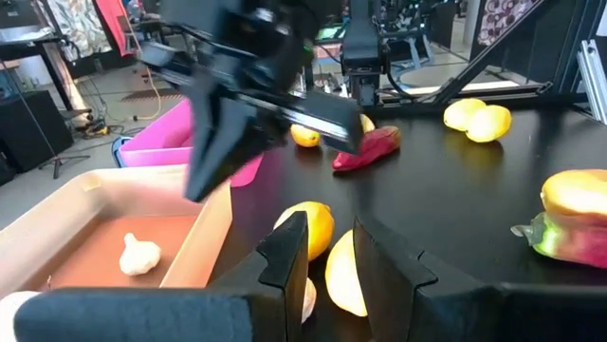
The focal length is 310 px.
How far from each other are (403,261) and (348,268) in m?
0.168

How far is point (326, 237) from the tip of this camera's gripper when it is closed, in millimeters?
182

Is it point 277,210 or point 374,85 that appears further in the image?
point 374,85

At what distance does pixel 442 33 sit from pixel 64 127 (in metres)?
4.113

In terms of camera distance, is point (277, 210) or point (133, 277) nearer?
point (133, 277)

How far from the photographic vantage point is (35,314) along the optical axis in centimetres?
3.6

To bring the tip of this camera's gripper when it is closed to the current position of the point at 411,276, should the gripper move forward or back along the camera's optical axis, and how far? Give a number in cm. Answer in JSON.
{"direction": "back", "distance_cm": 4.7}

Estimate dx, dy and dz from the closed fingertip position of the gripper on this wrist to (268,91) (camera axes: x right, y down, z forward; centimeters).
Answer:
(-3.5, -7.4, 9.7)

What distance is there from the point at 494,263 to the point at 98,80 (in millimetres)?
5910

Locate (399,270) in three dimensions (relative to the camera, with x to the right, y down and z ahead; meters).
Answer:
(0.020, 0.021, 0.065)

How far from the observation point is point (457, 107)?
49.4 centimetres

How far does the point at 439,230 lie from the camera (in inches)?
12.35

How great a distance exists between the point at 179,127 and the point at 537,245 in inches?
22.14

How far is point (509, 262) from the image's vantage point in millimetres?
269

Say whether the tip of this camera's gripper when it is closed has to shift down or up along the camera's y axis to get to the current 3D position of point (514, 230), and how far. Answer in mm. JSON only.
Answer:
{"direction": "down", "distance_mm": 30}

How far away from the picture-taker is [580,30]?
50.7cm

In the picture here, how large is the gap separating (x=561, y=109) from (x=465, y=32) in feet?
12.235

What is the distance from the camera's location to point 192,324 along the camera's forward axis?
0.119 ft

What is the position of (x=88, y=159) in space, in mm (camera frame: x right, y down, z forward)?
(-1976, -130, 2773)

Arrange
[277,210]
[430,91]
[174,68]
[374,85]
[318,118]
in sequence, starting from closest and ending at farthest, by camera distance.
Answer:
[318,118]
[174,68]
[277,210]
[374,85]
[430,91]

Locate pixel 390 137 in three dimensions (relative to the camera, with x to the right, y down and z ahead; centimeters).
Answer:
(12.6, -5.4, 45.7)

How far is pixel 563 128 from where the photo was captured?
476 mm

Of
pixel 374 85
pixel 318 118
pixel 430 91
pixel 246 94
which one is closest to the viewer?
pixel 318 118

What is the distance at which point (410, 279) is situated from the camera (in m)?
0.061

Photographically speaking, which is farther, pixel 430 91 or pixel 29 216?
pixel 430 91

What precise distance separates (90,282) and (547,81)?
0.777m

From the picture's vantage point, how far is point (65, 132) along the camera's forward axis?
3.009 metres
